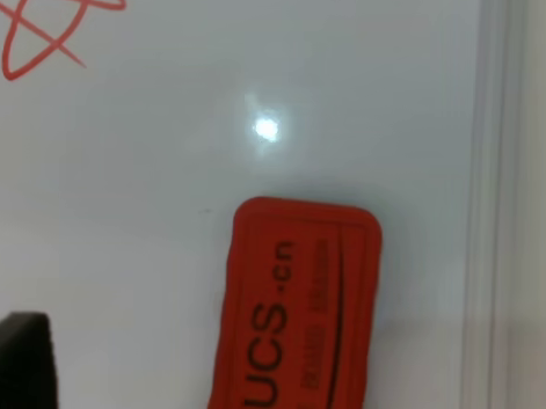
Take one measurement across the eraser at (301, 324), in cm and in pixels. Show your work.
True size ≈ 5.5 cm
Edges: (221, 315), (369, 333)
Size in pixels = √((369 − 221)² + (333 − 315)²) = 149 px
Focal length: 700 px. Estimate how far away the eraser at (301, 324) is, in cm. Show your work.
Depth = focal length × true size / size in pixels = 700 × 5.5 / 149 = 25.8 cm
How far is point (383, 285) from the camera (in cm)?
28.1
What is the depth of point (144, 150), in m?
0.286
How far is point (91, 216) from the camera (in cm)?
28.5
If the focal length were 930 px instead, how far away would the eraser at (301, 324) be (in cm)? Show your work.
Depth = focal length × true size / size in pixels = 930 × 5.5 / 149 = 34.3 cm
